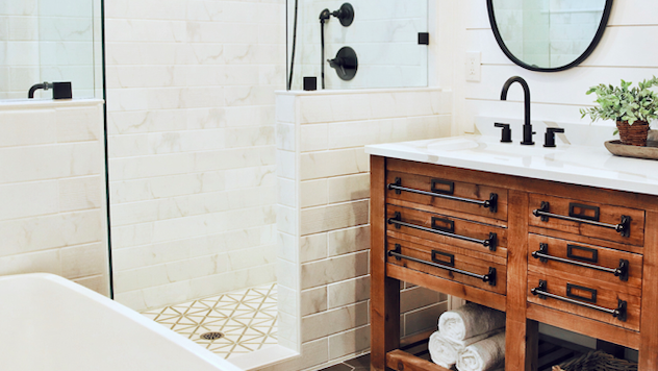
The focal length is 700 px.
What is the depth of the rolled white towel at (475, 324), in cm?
254.7
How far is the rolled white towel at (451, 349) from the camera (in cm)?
253.3
